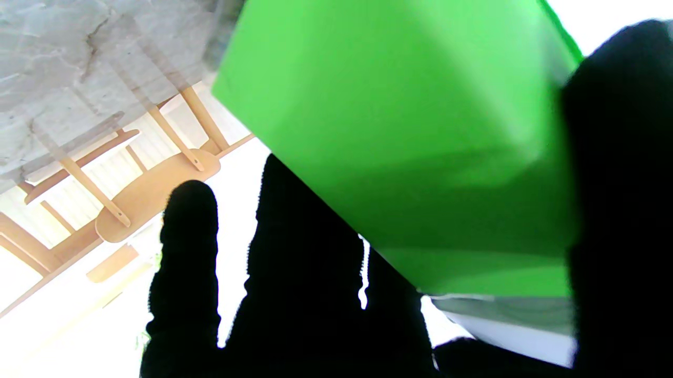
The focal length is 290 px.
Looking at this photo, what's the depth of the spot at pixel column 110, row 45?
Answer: Relative to the camera, the spot at pixel column 110, row 45 sits at a depth of 203 millimetres.
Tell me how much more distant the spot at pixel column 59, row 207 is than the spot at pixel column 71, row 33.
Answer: Subtracting the depth of the spot at pixel column 71, row 33 from that of the spot at pixel column 59, row 207 gives 198 millimetres.
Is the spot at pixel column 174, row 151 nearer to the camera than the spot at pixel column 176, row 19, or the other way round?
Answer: Of the spot at pixel column 176, row 19 and the spot at pixel column 174, row 151, the lower depth value goes to the spot at pixel column 176, row 19.
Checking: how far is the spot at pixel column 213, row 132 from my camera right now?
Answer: The z-distance from the camera to the spot at pixel column 213, row 132 is 429 millimetres.
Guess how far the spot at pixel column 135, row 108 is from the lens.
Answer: Along the camera's viewing axis, the spot at pixel column 135, row 108 is 360 millimetres out.
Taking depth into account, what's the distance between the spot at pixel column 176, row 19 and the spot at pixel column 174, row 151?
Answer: The spot at pixel column 176, row 19 and the spot at pixel column 174, row 151 sit about 225 millimetres from each other.
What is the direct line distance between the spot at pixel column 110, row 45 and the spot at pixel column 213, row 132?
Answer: distance from the spot at pixel column 110, row 45 to the spot at pixel column 213, row 132 is roughly 227 millimetres
